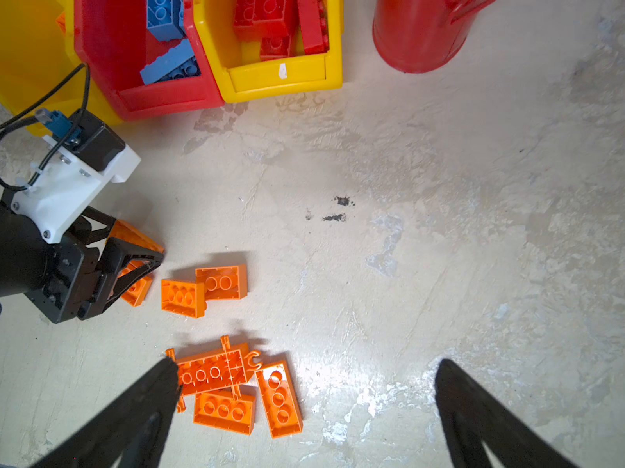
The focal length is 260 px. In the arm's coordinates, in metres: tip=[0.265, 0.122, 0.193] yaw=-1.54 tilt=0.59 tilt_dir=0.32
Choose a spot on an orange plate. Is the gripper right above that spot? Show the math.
Orange plate: at (275, 384)
Going straight down, the gripper lands at: (337, 301)
Offset right in the picture ≈ -0.063 m
Offset up in the picture ≈ -0.079 m
Picture right, in the arm's axes = (cos(yaw), sin(yaw)) = (cos(-1.54), sin(-1.54)) = (0.031, -1.000)
Picture up, in the arm's axes = (-sin(yaw), cos(yaw)) = (1.000, 0.031)
Move = offset right × picture right + offset up × picture up = -0.063 × (0.031, -1.000) + (-0.079) × (1.000, 0.031) = (-0.081, 0.061) m
Target = tip + move = (0.265, 0.122) + (-0.081, 0.061) = (0.184, 0.183) m
Length of the move = √((-0.081)² + 0.061²) = 0.101 m
Lined up (within 0.02 m)? 0.101 ≥ 0.02, so no
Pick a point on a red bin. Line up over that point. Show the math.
Red bin: at (421, 30)
Going straight down, the gripper lands at: (337, 301)
Offset right in the picture ≈ 0.077 m
Offset up in the picture ≈ 0.215 m
Picture right, in the arm's axes = (cos(yaw), sin(yaw)) = (cos(-1.54), sin(-1.54)) = (0.031, -1.000)
Picture up, in the arm's axes = (-sin(yaw), cos(yaw)) = (1.000, 0.031)
Move = offset right × picture right + offset up × picture up = 0.077 × (0.031, -1.000) + 0.215 × (1.000, 0.031) = (0.217, -0.070) m
Target = tip + move = (0.265, 0.122) + (0.217, -0.070) = (0.482, 0.052) m
Length of the move = √(0.217² + (-0.070)²) = 0.228 m
Lined up already (within 0.02 m)? 0.228 ≥ 0.02, so no
